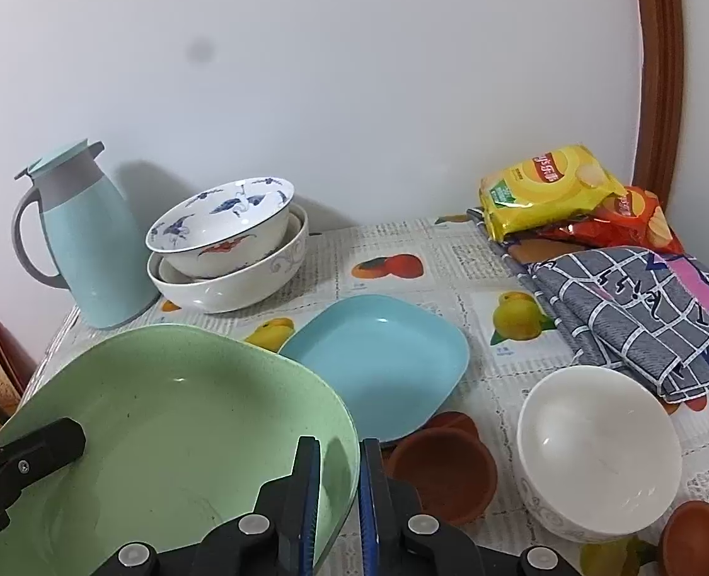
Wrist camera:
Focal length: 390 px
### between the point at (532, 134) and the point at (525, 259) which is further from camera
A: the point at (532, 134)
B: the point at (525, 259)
A: the point at (532, 134)

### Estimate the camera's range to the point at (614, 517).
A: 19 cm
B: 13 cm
A: 19 cm

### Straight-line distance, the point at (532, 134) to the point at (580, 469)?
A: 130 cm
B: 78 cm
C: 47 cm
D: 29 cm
C: 47 cm

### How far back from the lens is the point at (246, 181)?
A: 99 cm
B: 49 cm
B: 49 cm

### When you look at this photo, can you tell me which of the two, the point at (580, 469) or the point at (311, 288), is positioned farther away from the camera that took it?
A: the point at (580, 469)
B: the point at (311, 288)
B: the point at (311, 288)

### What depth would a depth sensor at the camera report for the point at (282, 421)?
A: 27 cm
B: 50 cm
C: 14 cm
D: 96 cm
C: 14 cm

